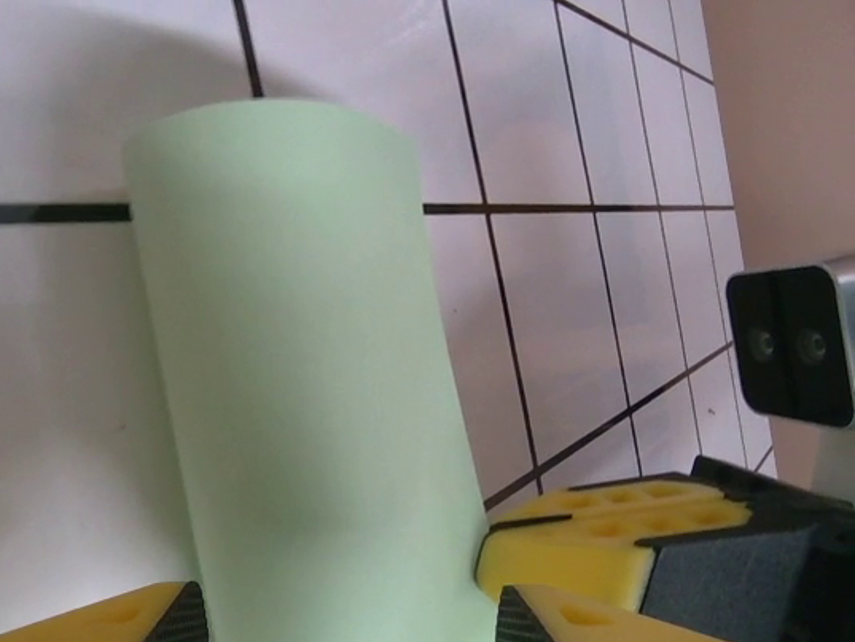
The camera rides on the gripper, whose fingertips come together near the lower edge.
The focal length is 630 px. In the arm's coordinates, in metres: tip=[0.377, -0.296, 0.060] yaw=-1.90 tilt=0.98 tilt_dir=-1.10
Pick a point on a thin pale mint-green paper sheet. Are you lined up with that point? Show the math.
Thin pale mint-green paper sheet: pixel (336, 481)
Where the gripper would land if lowered straight down: (172, 581)
Gap right in the picture ≈ 0.017 m
Gap up in the picture ≈ 0.019 m
Picture right, in the arm's axes = (cos(yaw), sin(yaw)) = (cos(-1.90), sin(-1.90)) = (-0.323, -0.946)
Picture up, in the arm's axes = (-sin(yaw), cos(yaw)) = (0.946, -0.323)
Move = gap right × picture right + gap up × picture up = 0.017 × (-0.323, -0.946) + 0.019 × (0.946, -0.323) = (0.012, -0.022) m
New position = tip + move = (0.377, -0.296) + (0.012, -0.022) = (0.389, -0.318) m
Length of the move = √(0.012² + (-0.022)²) = 0.025 m
Lined up (within 0.02 m)? 0.025 ≥ 0.02, so no
